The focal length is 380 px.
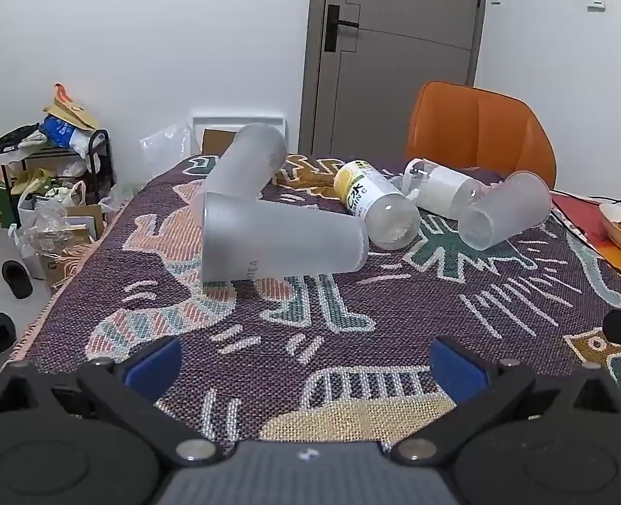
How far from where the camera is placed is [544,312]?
33.6 cm

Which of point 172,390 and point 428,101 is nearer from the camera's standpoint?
point 172,390

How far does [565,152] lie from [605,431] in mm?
1412

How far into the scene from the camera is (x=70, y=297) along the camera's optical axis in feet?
0.968

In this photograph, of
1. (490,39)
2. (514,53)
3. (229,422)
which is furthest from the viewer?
(490,39)

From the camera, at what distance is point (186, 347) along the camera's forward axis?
0.270 m

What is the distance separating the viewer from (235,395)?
239 millimetres

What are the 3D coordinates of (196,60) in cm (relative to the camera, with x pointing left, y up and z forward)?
(53.4, 90.4, 156.1)

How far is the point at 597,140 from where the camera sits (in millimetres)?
921

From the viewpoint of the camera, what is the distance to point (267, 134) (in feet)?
1.686

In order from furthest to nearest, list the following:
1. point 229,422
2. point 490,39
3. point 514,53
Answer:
point 490,39
point 514,53
point 229,422

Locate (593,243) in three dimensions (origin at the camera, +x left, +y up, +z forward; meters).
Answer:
(-0.481, 0.015, 0.509)

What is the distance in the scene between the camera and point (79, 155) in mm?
1559

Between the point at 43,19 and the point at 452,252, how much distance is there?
83.79 inches

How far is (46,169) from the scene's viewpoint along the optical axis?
5.152 ft

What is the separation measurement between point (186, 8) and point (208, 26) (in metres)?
0.143

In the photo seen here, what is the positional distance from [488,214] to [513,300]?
11.2cm

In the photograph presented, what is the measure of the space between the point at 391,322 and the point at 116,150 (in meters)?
1.875

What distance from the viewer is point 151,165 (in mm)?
1596

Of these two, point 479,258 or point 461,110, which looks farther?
point 461,110

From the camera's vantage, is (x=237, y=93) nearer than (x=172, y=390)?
No

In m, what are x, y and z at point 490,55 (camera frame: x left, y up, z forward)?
(-0.879, 0.956, 1.504)

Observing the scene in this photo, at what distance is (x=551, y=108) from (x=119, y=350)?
1.511 metres
